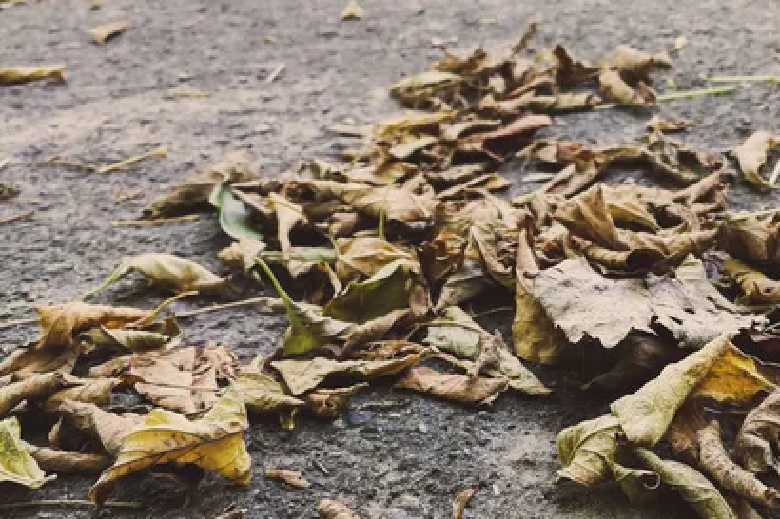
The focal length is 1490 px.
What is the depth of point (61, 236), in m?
0.686
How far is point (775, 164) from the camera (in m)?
0.705
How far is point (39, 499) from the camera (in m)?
0.500
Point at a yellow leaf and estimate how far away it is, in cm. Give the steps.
Position in the image: (185, 443)
Endpoints: (92, 489), (248, 424)
Apparent size = √((248 − 92)² + (489 − 424)²) = 169 px
Real size ≈ 5.6 cm
Distance = focal length × real size ÷ apparent size = 1490 × 5.6 ÷ 169 = 49.4 cm
